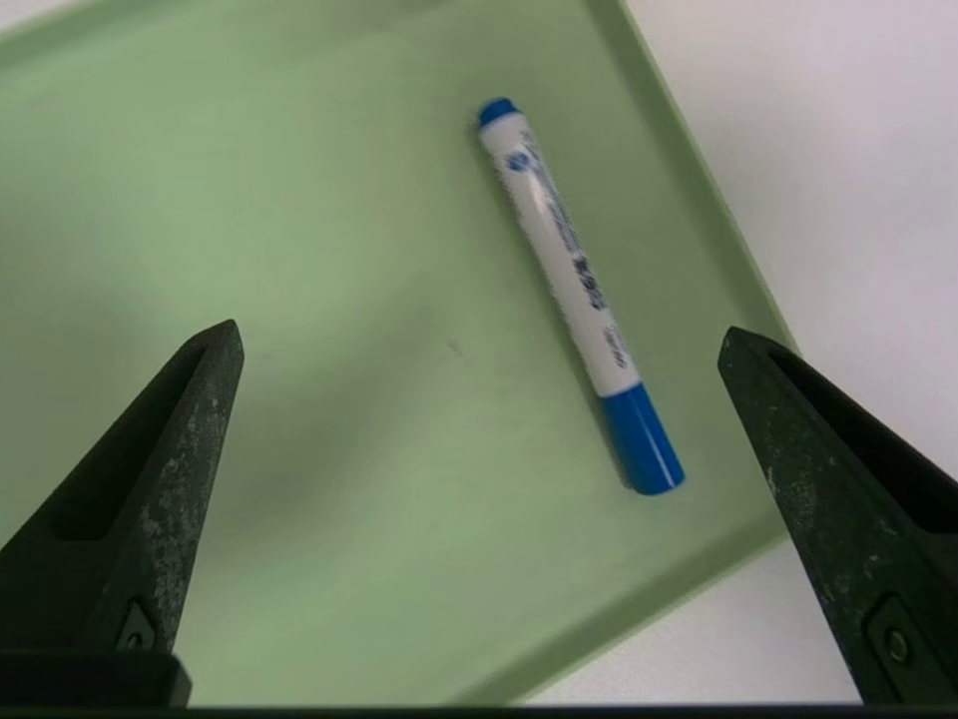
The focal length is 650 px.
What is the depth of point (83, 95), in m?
0.213
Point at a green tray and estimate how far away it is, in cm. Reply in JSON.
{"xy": [41, 220], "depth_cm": 21.0}
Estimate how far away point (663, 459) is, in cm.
21.9
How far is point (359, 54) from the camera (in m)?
0.225
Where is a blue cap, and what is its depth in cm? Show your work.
Location: (642, 439)
Edge pixels: (618, 393), (663, 493)
Span in pixels = √((663 - 618)² + (493 - 393)²) = 110 px
Real span ≈ 3.8 cm
Distance from the camera = focal length × real span / span in pixels = 650 × 3.8 / 110 = 22.5 cm
